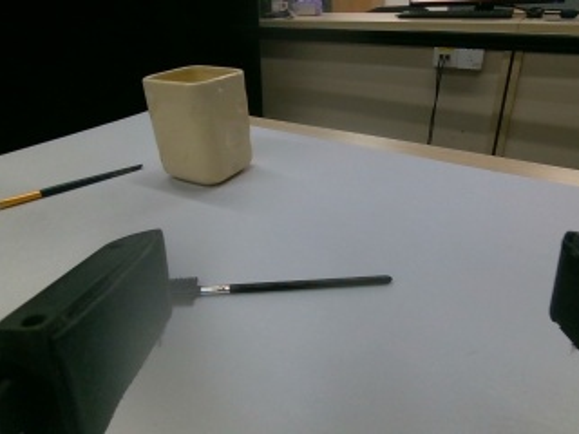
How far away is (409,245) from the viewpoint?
12.30 inches

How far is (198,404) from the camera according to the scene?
0.679 feet

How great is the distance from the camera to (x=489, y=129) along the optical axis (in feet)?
4.546

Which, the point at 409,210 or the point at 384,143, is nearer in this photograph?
the point at 409,210

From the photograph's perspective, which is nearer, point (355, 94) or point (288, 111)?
point (355, 94)

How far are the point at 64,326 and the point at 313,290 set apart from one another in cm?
22.6

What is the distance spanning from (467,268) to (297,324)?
134 millimetres

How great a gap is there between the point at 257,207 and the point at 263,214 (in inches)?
0.61

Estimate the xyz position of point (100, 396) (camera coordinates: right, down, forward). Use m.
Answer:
(-0.030, 0.029, 0.066)

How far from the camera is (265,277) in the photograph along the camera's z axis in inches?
11.53

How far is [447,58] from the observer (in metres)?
1.336

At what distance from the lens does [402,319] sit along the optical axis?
9.60 inches

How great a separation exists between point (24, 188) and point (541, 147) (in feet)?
4.881

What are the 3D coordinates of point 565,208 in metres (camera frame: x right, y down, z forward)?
(0.256, -0.008, 0.343)

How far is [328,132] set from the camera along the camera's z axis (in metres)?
0.633

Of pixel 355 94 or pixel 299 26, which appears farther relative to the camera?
pixel 355 94

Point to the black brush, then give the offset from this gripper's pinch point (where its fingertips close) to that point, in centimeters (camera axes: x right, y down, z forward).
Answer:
(290, 286), offset (-1.7, 4.3, 16.7)

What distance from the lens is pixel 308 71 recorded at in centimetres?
164.9
